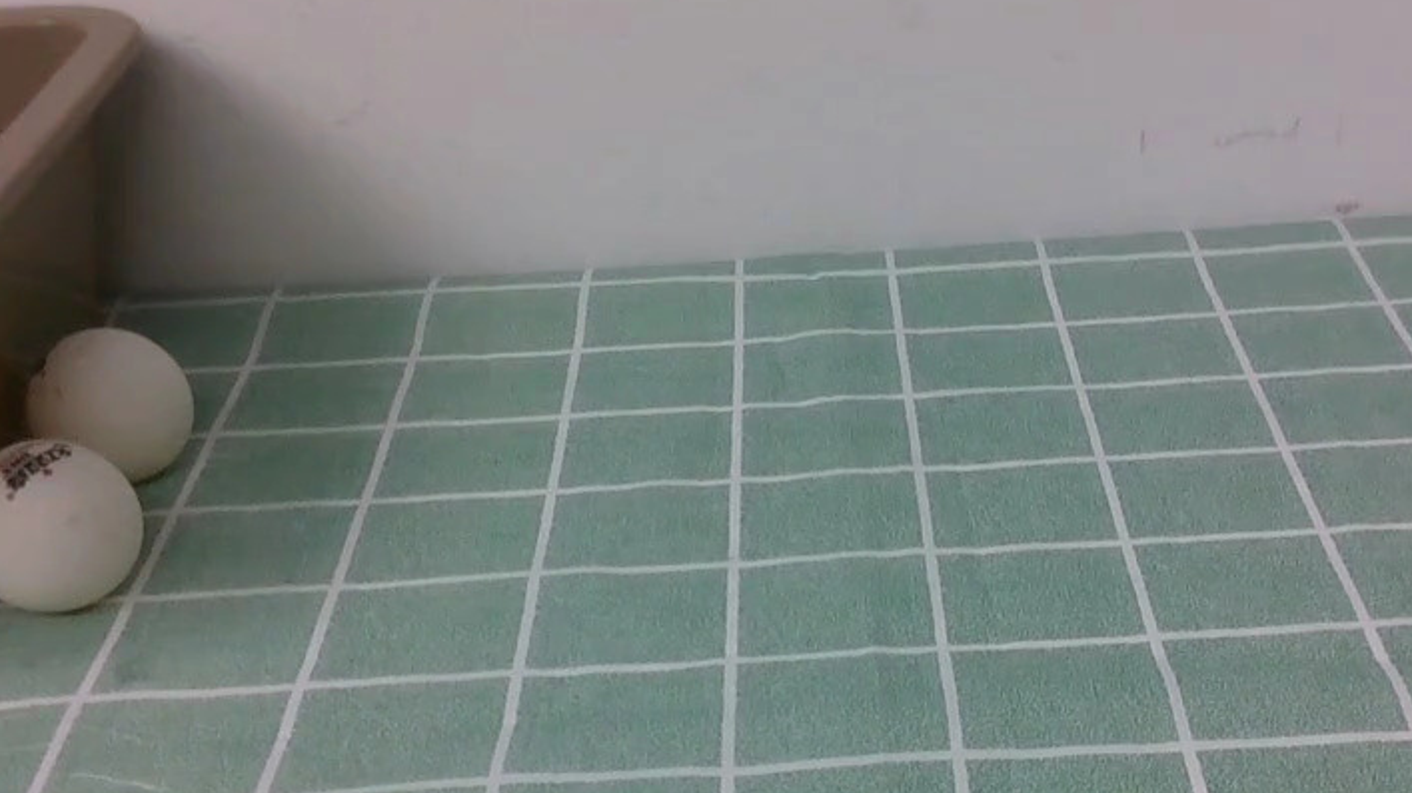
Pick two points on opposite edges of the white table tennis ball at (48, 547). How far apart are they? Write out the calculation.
Real size ≈ 3.9 cm
Endpoints: (48, 440), (48, 612)
Apparent size = 612 - 440 = 172 px
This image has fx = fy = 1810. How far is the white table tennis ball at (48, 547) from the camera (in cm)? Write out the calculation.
Distance from the camera = focal length × real size / apparent size = 1810 × 3.9 / 172 = 41.0 cm
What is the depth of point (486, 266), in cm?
58.2
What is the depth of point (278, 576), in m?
0.440
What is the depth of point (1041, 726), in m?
0.380
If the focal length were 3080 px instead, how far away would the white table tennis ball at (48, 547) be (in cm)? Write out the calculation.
Distance from the camera = focal length × real size / apparent size = 3080 × 3.9 / 172 = 69.8 cm
